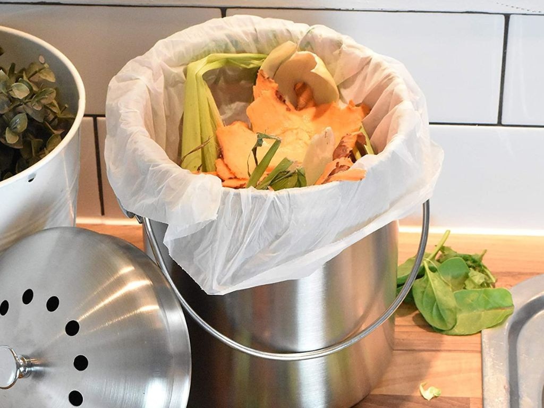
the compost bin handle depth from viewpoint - 800 mm
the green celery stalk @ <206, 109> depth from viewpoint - 859 mm
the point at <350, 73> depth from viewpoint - 878 mm
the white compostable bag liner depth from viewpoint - 728 mm
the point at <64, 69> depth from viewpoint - 878 mm
